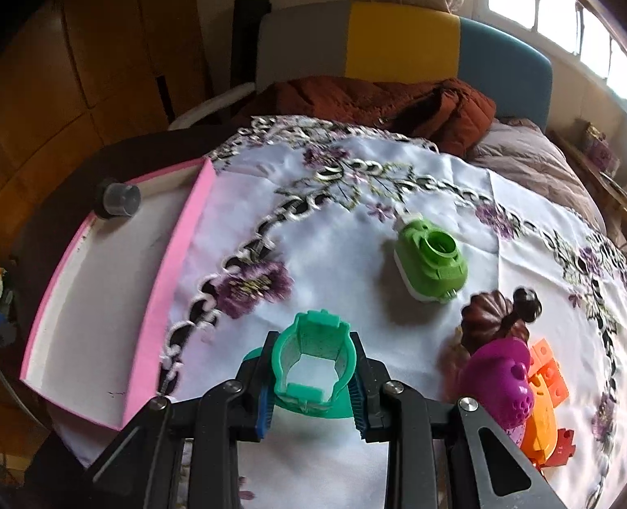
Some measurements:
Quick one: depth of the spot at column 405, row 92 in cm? 53.4 centimeters
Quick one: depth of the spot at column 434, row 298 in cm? 16.5 centimeters
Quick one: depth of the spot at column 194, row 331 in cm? 16.6 centimeters
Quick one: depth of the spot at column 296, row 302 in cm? 17.8 centimeters
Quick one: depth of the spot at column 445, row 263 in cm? 16.0 centimeters
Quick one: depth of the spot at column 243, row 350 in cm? 15.4 centimeters
